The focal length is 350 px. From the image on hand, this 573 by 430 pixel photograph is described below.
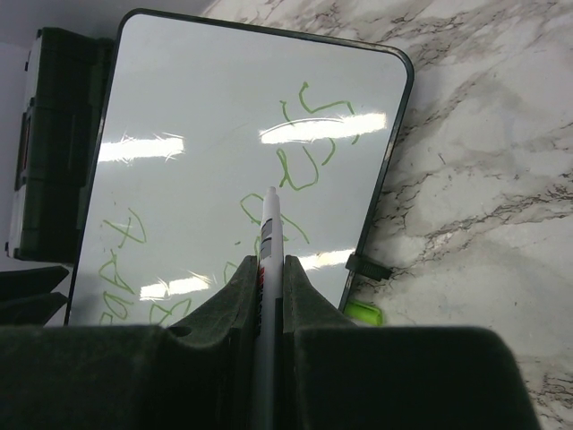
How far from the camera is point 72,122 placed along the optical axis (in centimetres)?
59.1

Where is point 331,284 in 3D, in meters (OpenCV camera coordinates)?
(0.038, 0.060, 0.312)

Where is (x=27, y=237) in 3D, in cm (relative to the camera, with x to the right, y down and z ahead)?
(-40.9, 3.3, 54.4)

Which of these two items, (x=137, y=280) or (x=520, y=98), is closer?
(x=520, y=98)

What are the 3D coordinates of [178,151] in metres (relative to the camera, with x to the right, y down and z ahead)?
(-0.111, -0.065, 0.353)

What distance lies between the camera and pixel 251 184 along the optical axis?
332mm

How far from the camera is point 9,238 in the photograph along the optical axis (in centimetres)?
64.2

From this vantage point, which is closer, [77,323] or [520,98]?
[520,98]

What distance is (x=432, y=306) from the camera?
0.913 ft

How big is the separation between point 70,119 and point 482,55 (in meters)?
0.612

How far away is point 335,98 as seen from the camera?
0.985 feet

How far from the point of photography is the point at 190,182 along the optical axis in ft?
1.157

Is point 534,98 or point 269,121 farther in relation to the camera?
point 269,121

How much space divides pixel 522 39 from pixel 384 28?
0.127m

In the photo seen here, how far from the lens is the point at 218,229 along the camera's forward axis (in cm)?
34.7

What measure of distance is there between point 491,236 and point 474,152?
64mm

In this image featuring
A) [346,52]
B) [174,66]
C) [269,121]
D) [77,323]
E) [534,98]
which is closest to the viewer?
[534,98]

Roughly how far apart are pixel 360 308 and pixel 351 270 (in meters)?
0.048

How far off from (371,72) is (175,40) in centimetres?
19.5

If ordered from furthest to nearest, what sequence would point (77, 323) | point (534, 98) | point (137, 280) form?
point (77, 323), point (137, 280), point (534, 98)

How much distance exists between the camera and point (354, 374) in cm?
3.6

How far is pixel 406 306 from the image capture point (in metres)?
0.295

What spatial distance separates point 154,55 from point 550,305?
0.397 metres
